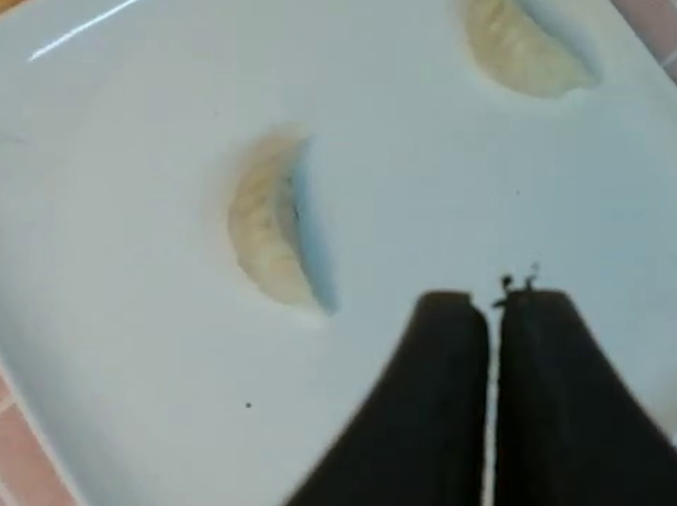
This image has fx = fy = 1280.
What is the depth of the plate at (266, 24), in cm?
42.7
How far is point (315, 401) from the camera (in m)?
0.406
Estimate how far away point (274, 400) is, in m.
0.404
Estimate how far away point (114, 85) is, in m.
0.436
